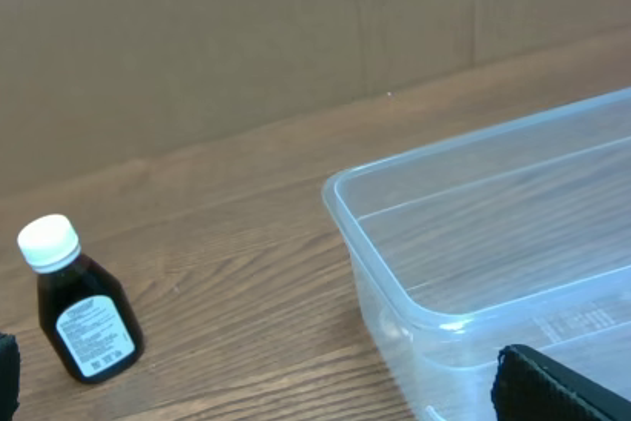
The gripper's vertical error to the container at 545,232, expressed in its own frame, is 11 cm down.
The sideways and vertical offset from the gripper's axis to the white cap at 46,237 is 12 cm left and 8 cm down.
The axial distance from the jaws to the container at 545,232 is 23 cm.
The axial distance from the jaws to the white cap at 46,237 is 16 cm.
